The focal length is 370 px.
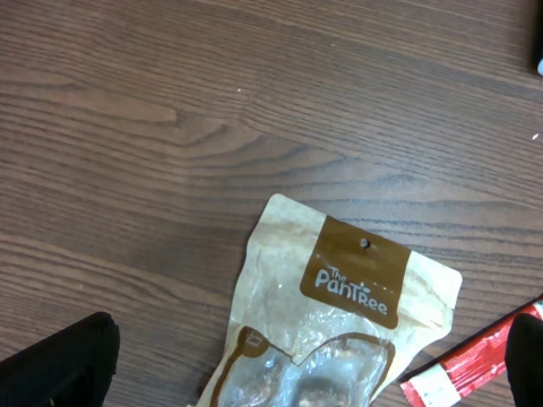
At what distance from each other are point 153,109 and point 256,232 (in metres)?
0.125

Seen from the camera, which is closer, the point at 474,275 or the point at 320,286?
the point at 320,286

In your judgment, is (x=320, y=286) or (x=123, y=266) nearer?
(x=320, y=286)

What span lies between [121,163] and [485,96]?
0.953 feet

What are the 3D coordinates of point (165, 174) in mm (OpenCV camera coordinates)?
(-80, -22, 289)

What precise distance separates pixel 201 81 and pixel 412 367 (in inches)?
10.66

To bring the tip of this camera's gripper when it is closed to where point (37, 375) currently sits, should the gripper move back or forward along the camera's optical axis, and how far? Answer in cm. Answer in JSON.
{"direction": "back", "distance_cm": 2.5}

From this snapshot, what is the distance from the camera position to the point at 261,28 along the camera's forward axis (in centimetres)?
29.4

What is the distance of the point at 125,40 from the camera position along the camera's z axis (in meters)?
0.300

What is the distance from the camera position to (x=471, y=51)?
0.281 metres

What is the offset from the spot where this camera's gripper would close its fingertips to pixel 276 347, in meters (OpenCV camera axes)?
(-0.005, 0.066, 0.160)

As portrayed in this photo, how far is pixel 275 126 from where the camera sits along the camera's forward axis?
0.287 meters

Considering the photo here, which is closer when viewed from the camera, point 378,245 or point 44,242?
point 378,245

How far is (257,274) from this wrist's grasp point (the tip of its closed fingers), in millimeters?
167

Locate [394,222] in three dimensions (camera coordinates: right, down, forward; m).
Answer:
(0.094, 0.014, 0.274)

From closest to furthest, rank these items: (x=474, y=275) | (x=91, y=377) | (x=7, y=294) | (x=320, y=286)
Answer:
1. (x=91, y=377)
2. (x=320, y=286)
3. (x=474, y=275)
4. (x=7, y=294)

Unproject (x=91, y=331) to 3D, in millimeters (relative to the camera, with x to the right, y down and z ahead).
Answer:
(-40, 29, 86)

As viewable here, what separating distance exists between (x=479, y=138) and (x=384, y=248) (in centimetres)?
11.7

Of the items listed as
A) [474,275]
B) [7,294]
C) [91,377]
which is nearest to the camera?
[91,377]

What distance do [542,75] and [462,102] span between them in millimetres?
72

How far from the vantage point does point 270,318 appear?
0.254 metres

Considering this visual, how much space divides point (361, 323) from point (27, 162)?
27.5 centimetres

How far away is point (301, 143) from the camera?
0.284 metres

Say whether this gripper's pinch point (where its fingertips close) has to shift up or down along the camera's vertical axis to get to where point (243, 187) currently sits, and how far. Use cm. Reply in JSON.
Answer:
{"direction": "up", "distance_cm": 4.7}

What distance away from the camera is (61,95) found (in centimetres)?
30.0

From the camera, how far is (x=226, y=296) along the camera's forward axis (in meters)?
0.278

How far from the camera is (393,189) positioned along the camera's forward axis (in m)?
0.276
